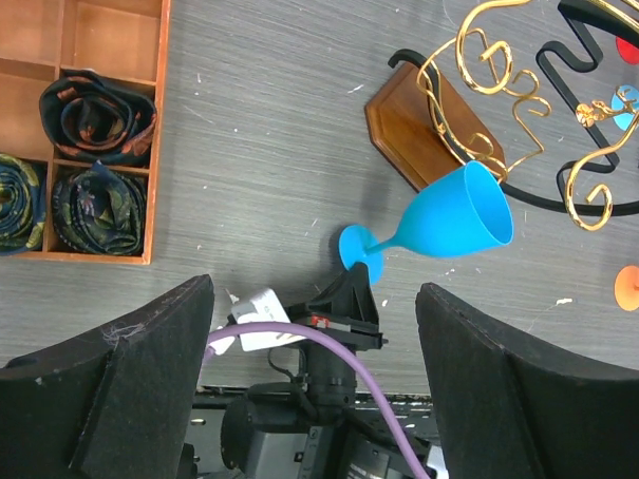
**In this picture, how far from the camera is the spot at pixel [156, 406]?**
~9.9 cm

**How far is the spot at pixel [628, 59] from where the picture was taken?**
~66.8 cm

**Where along the depth axis is the spot at pixel [342, 57], counting from the camera?**
~50.5 cm

**How much further from the lens than the spot at pixel [201, 352] is the spot at pixel [244, 376]?**
~33.5 cm

**Need depth of the spot at pixel [484, 395] from the camera.**
~9.0 cm

**How far away from the viewer does the spot at pixel [431, 221] sit?**
~38.0 cm

